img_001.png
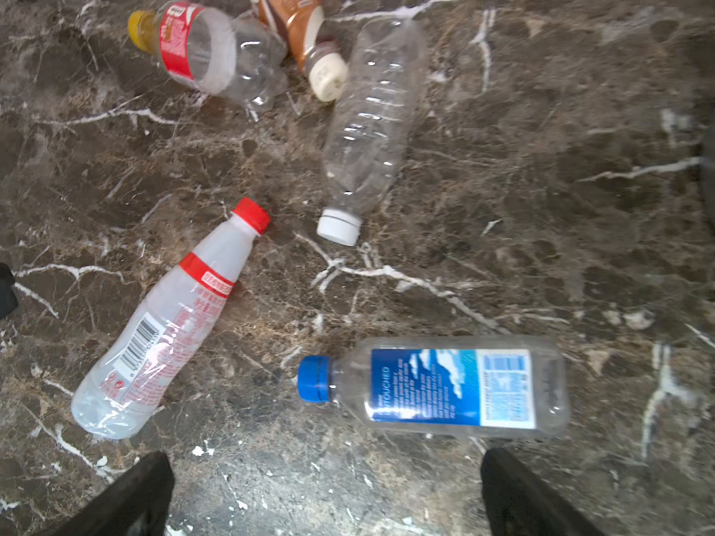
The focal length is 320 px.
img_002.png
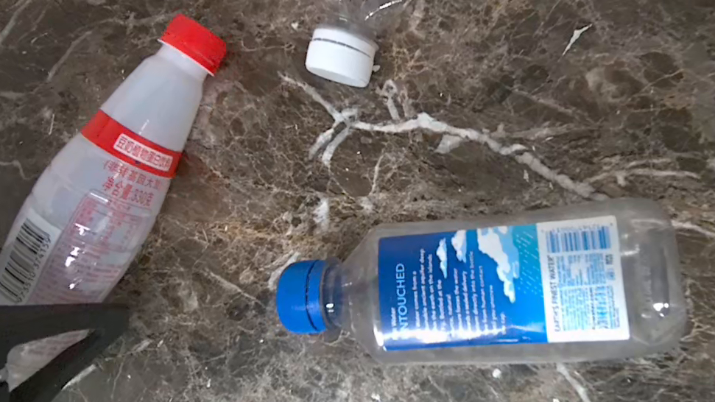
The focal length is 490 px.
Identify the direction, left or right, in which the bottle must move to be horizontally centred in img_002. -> left
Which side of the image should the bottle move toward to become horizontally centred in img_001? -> right
